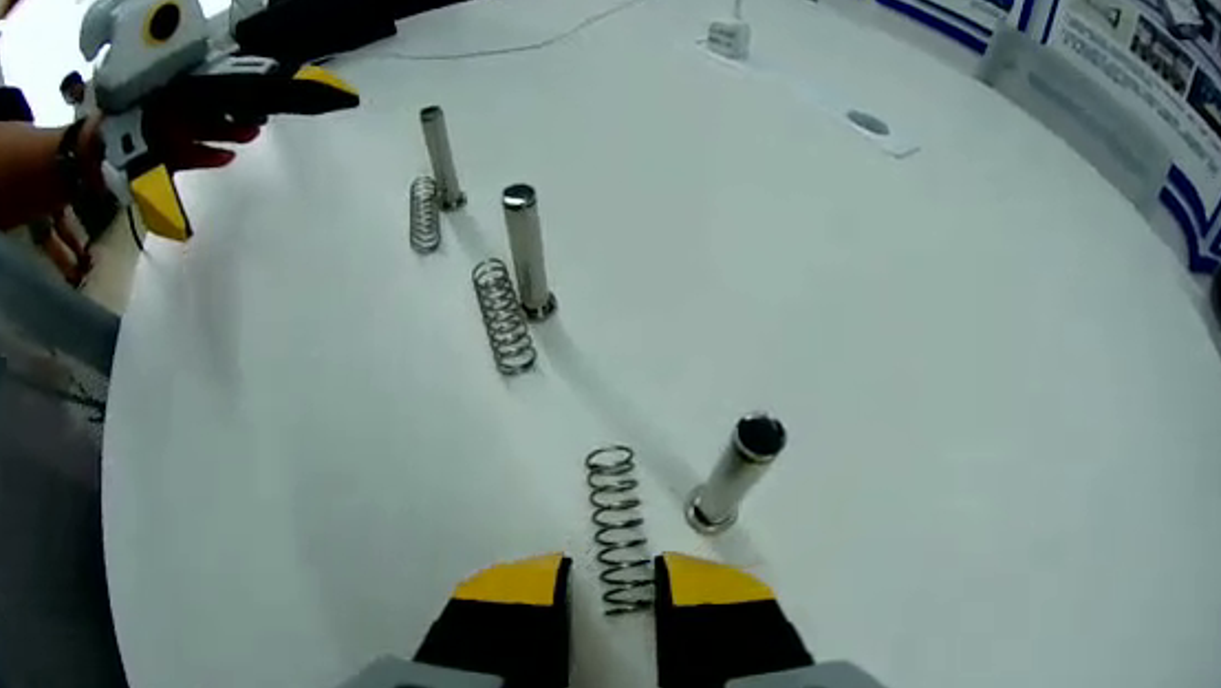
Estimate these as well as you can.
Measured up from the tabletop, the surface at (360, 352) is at 0.0 cm.
